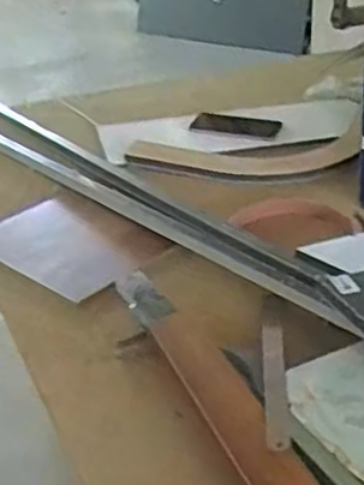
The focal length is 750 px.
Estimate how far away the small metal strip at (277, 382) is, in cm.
72.9
